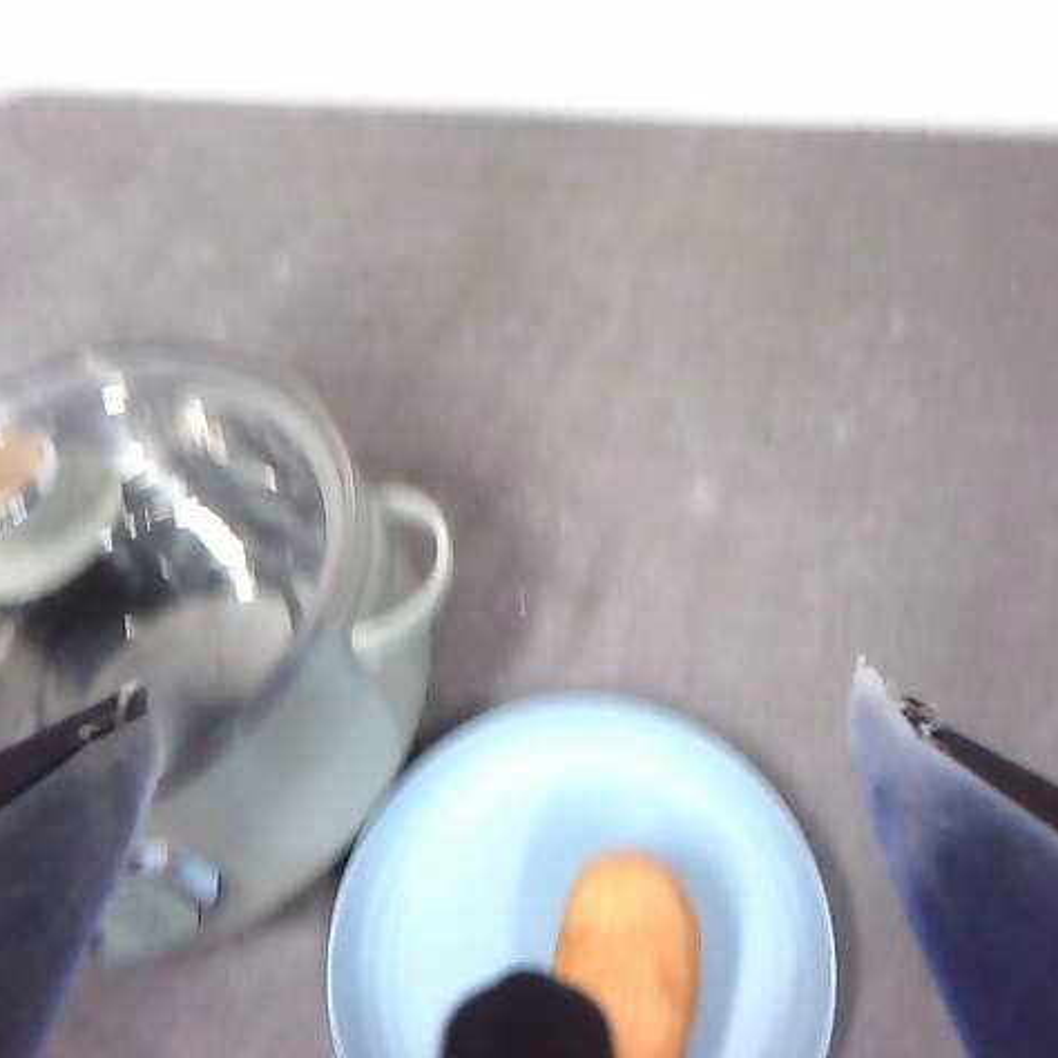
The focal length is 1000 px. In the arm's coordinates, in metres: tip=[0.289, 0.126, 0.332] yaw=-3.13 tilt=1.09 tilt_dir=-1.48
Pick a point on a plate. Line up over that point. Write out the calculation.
Plate: at (460, 873)
Going straight down, the gripper lands: below the image
Error right in the image ≈ -0.066 m
Error up in the image ≈ 0.102 m
Image right, in the arm's axes = (cos(yaw), sin(yaw)) = (cos(-3.13), sin(-3.13)) = (-1.000, -0.012)
Image up, in the arm's axes = (-sin(yaw), cos(yaw)) = (0.012, -1.000)
Move = error right × image right + error up × image up = -0.066 × (-1.000, -0.012) + 0.102 × (0.012, -1.000) = (0.067, -0.101) m
Target = tip + move = (0.289, 0.126) + (0.067, -0.101) = (0.356, 0.025) m
Distance to move = √(0.067² + (-0.101)²) = 0.121 m
Lined up already (within 0.02 m)? 0.121 ≥ 0.02, so no
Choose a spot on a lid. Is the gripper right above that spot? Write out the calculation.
Lid: at (119, 505)
Going straight down, the gripper lands: below the image
Error right in the image ≈ -0.173 m
Error up in the image ≈ 0.188 m
Image right, in the arm's axes = (cos(yaw), sin(yaw)) = (cos(-3.13), sin(-3.13)) = (-1.000, -0.012)
Image up, in the arm's axes = (-sin(yaw), cos(yaw)) = (0.012, -1.000)
Move = error right × image right + error up × image up = -0.173 × (-1.000, -0.012) + 0.188 × (0.012, -1.000) = (0.175, -0.186) m
Target = tip + move = (0.289, 0.126) + (0.175, -0.186) = (0.464, -0.060) m
Distance to move = √(0.175² + (-0.186)²) = 0.255 m
Lined up (within 0.02 m)? 0.255 ≥ 0.02, so no
